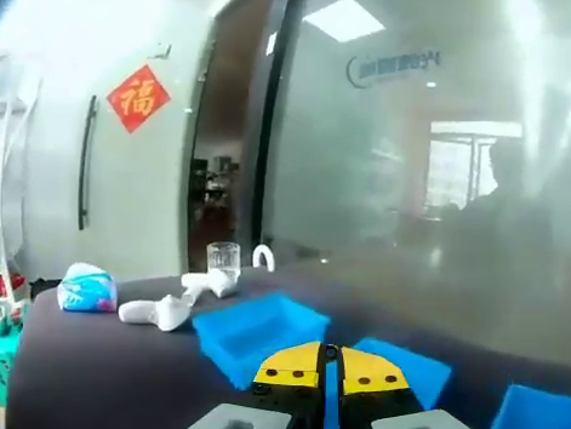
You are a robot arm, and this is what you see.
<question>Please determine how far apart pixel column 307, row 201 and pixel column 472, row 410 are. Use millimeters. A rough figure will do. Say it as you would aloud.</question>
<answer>five hundred seventy-five millimetres</answer>
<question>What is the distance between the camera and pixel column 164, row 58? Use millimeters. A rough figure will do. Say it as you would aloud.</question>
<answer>one thousand three hundred nineteen millimetres</answer>
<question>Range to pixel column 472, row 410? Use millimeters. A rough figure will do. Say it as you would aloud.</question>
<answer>one hundred seventy-two millimetres</answer>
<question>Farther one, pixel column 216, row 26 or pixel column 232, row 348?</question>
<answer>pixel column 216, row 26</answer>
